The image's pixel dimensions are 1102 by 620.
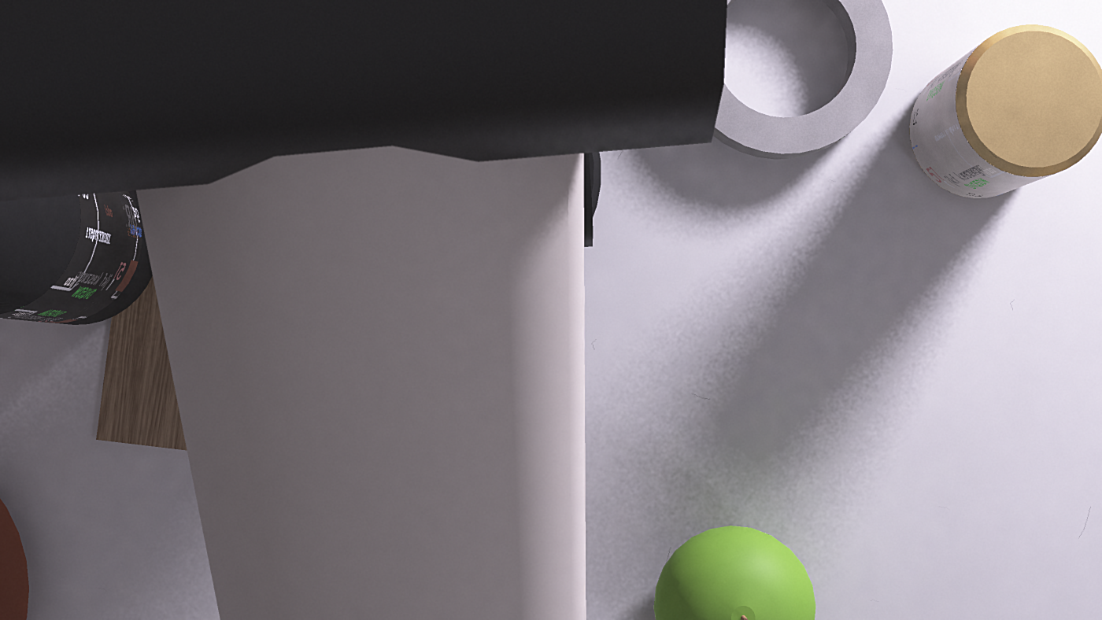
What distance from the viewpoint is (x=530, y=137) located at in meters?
0.247

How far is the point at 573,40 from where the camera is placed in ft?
0.740

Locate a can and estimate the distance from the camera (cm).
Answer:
(1009, 112), 80.4 cm

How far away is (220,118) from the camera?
23.2 centimetres

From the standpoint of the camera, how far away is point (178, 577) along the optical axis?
90.3 centimetres

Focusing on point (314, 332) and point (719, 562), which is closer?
point (314, 332)

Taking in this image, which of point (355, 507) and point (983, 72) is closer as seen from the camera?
point (355, 507)

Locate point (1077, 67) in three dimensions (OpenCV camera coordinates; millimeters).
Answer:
(253, -117, 804)

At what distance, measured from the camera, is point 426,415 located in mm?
278

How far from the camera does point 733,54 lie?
91.5 cm

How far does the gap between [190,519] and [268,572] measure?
0.619 meters

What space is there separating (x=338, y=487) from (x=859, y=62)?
657 millimetres

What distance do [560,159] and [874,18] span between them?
656 mm

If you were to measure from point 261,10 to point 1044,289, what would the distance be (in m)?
0.758

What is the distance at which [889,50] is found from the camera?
89.1 centimetres

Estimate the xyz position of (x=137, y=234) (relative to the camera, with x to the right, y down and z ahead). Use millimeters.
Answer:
(-212, -39, 858)

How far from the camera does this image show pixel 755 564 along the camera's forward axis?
0.836 metres

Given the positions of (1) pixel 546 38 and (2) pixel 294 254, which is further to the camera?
(2) pixel 294 254
